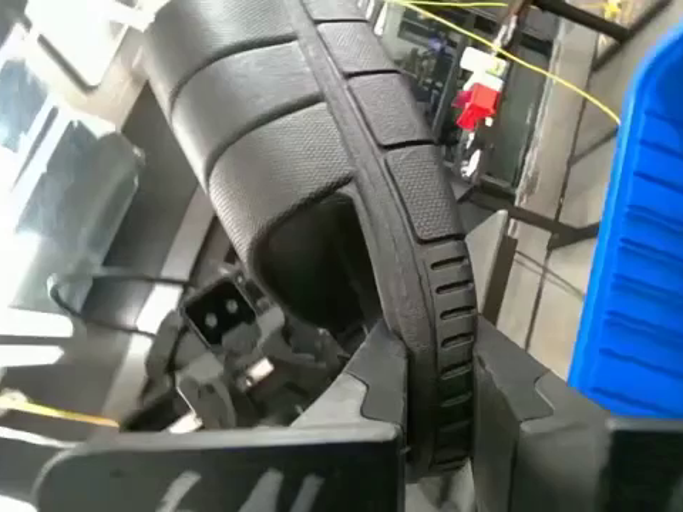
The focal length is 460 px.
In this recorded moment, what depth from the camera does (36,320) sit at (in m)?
2.024

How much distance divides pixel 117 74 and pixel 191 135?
3.731m

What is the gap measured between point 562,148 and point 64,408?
3774 mm

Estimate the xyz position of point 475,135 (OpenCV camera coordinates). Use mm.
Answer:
(679, -603, 2266)

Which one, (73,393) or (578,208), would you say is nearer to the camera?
(578,208)

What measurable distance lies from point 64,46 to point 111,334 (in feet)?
5.959

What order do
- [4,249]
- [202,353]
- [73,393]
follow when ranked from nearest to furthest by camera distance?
[202,353]
[4,249]
[73,393]

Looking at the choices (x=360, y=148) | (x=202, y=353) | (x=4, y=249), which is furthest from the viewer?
(x=4, y=249)

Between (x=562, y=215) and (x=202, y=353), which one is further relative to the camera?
(x=562, y=215)

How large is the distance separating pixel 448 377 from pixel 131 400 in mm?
3641

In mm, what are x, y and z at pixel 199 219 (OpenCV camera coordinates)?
(-1011, -263, 3493)

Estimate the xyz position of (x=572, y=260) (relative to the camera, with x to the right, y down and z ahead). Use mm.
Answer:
(1309, 28, 2490)

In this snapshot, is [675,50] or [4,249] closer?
[675,50]

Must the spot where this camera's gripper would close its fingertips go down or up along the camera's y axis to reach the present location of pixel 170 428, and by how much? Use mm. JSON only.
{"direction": "down", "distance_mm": 91}

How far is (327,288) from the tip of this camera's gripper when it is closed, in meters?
0.037

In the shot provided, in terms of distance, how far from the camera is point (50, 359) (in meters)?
2.217

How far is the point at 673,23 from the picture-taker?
222.3 cm

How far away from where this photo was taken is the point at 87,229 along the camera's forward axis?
9.978ft

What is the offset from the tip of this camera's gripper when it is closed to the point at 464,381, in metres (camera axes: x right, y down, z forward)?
(0.002, 0.006, -0.018)

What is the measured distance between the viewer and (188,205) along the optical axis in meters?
3.502

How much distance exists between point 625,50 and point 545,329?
1779mm

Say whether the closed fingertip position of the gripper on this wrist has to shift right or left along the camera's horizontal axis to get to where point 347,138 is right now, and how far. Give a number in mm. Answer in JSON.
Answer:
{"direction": "left", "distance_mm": 21}

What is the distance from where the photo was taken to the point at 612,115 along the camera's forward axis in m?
2.539

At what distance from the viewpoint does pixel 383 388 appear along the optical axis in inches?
2.74

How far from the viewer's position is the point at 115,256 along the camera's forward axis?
3400 millimetres

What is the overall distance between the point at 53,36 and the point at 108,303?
5.464 ft

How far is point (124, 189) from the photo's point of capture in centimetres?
325.4
